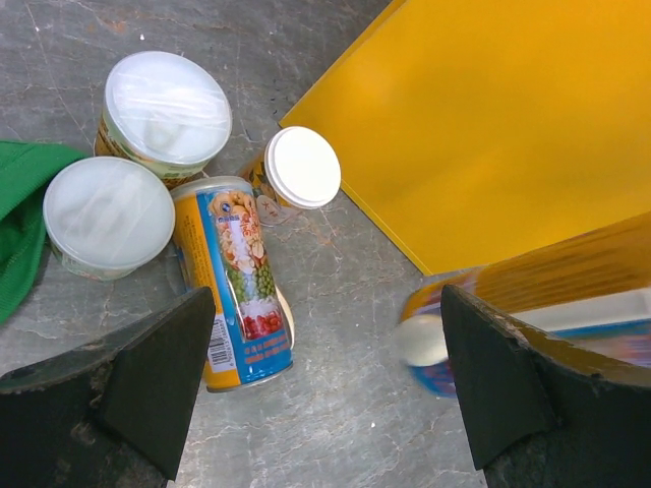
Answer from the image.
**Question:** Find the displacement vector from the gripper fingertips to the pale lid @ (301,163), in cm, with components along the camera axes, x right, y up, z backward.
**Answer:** -2.1, 8.1, -15.7

